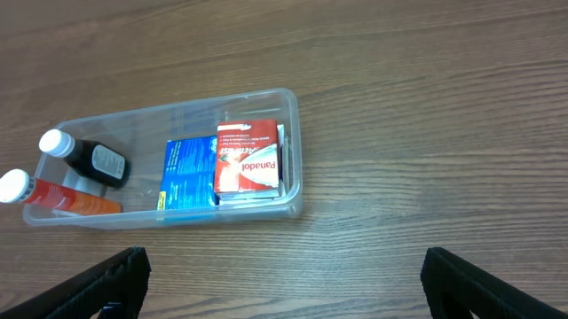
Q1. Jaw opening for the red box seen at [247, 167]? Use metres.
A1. approximately 0.070 metres

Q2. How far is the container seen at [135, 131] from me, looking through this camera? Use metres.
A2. approximately 0.388 metres

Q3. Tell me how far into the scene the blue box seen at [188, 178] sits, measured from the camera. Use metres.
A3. approximately 0.367 metres

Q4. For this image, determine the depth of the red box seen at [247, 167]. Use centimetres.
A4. approximately 32.0 centimetres

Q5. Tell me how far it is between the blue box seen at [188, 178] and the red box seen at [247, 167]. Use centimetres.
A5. approximately 9.5 centimetres

